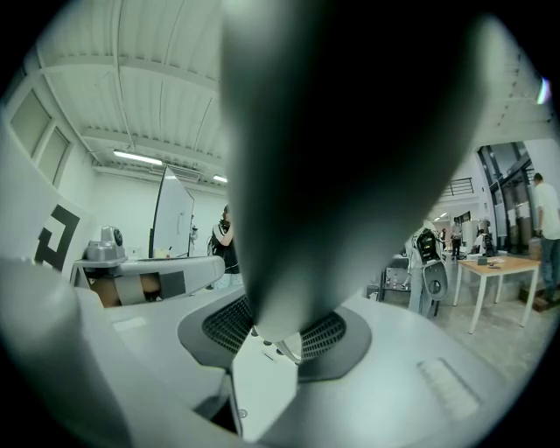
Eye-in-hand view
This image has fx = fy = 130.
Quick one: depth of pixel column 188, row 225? About 6.0 feet from the camera.
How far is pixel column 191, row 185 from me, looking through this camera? The camera is 10.9 feet from pixel column 191, row 185.
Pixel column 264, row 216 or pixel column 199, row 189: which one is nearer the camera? It's pixel column 264, row 216.
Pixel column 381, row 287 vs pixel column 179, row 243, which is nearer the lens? Going with pixel column 179, row 243.
